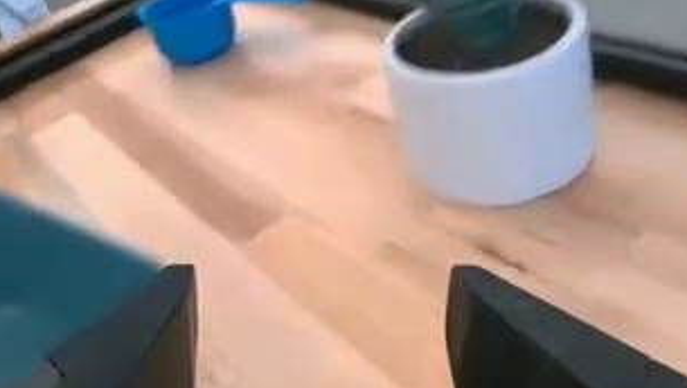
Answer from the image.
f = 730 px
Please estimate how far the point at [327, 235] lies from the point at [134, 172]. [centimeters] approx. 17.1 centimeters
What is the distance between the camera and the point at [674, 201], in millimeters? approx. 357 millimeters
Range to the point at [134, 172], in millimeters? approx. 490 millimeters
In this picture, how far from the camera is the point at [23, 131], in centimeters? approx. 58.5 centimeters
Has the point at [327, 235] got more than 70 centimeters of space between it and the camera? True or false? false
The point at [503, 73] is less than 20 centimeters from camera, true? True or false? false
